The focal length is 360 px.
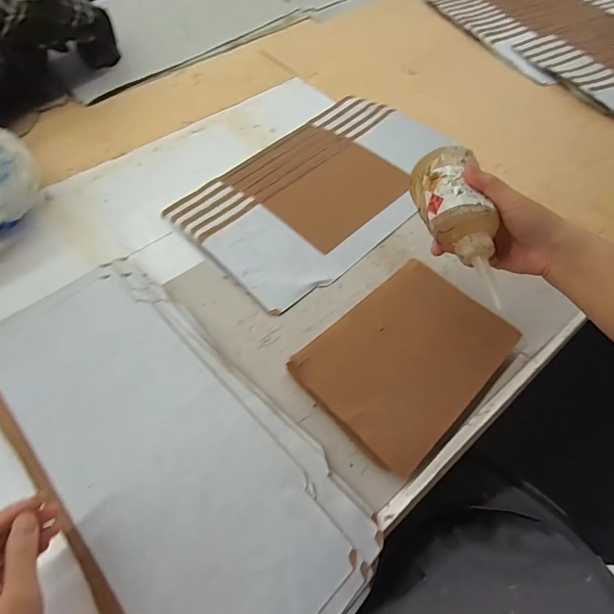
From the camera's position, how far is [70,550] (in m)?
0.32

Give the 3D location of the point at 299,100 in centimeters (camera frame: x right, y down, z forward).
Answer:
(-1.3, -37.4, 65.8)

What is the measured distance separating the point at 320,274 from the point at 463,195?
0.20 meters

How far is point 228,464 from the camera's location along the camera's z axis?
1.127ft

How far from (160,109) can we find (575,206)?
27.54 inches

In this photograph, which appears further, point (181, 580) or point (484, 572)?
point (181, 580)

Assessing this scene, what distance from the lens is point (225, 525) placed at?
31.5 cm

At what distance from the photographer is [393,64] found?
0.71 m

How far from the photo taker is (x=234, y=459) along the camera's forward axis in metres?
0.35

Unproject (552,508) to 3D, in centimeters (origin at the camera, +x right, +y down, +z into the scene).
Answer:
(29.8, 24.5, 44.2)

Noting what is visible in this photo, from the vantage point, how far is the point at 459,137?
2.024 feet

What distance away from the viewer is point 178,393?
1.265 ft

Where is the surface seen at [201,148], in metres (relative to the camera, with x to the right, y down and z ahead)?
(-0.177, -0.266, 0.611)

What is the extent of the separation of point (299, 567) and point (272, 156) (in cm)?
54.7

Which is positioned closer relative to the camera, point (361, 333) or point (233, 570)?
point (233, 570)

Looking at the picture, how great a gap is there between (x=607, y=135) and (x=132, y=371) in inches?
30.56

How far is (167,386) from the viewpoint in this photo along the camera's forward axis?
0.39 m

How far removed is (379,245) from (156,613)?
446 millimetres

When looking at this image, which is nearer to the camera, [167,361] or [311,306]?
[167,361]

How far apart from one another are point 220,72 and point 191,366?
2.011ft

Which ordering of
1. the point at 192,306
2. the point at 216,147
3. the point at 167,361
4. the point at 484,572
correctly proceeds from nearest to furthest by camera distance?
the point at 484,572 → the point at 167,361 → the point at 192,306 → the point at 216,147

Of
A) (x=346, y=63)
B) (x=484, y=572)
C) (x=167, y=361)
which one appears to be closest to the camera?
(x=484, y=572)

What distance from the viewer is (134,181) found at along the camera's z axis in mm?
557
